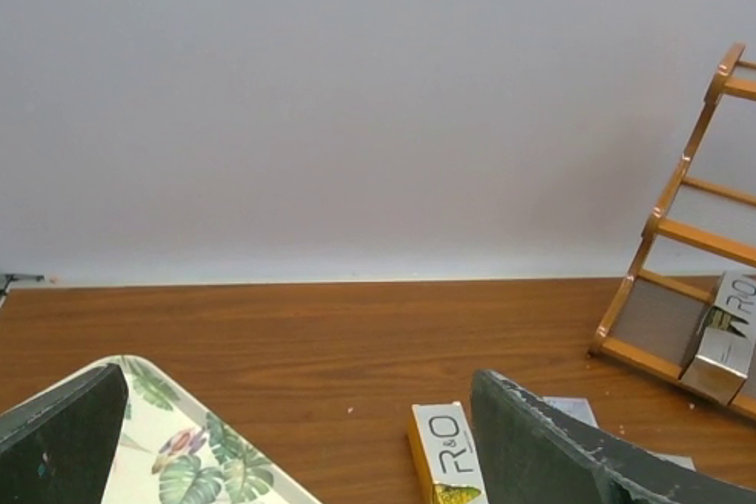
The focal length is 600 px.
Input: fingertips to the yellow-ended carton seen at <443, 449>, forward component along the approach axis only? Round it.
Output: about 6 in
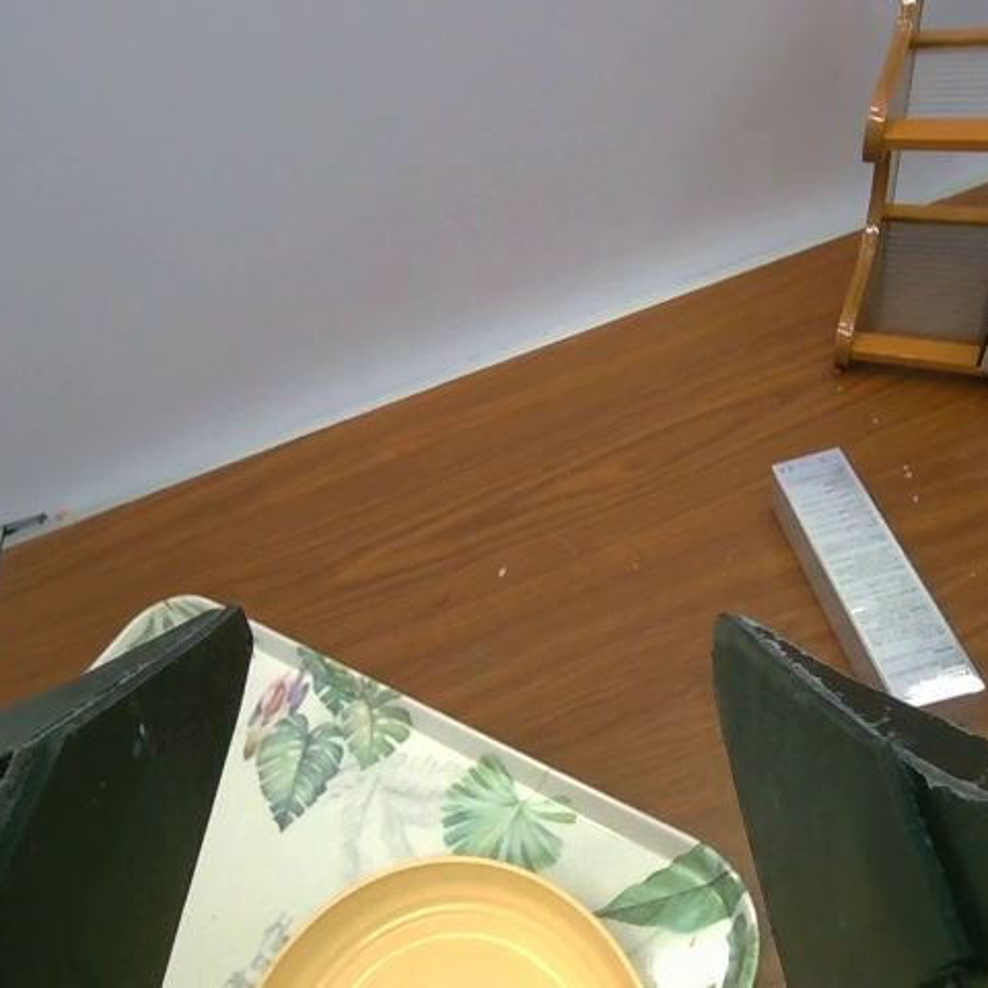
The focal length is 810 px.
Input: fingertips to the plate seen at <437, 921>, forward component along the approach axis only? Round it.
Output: about 1 in
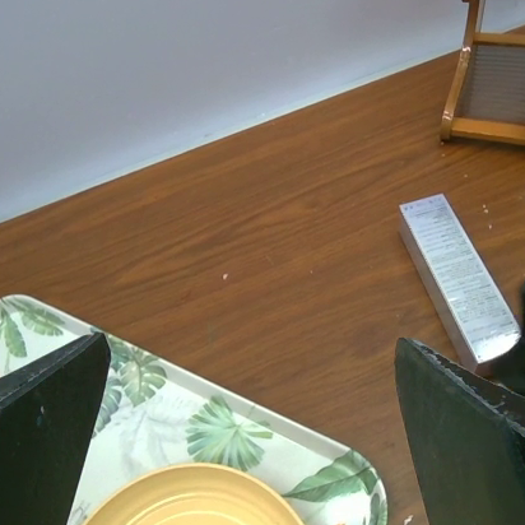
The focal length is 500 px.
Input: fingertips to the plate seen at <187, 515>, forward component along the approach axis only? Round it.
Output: about 1 in
